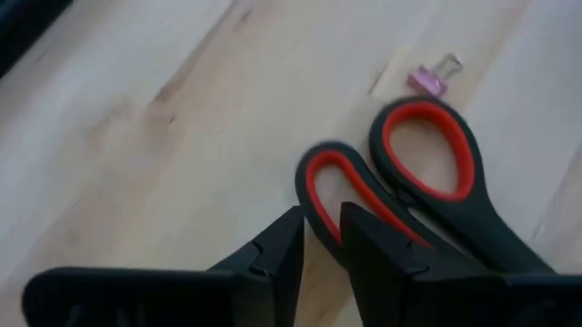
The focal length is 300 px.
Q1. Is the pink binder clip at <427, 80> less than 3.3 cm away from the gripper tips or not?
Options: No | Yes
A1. No

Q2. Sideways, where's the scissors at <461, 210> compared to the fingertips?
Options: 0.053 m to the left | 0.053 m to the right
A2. 0.053 m to the right

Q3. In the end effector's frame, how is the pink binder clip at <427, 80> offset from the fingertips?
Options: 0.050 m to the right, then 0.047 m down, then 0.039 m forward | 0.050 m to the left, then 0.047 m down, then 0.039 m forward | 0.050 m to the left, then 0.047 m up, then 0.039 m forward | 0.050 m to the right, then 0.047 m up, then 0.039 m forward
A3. 0.050 m to the right, then 0.047 m up, then 0.039 m forward

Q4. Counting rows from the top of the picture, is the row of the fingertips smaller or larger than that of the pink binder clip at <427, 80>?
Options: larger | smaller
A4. larger

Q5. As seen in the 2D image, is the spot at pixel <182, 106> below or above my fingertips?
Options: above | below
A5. above

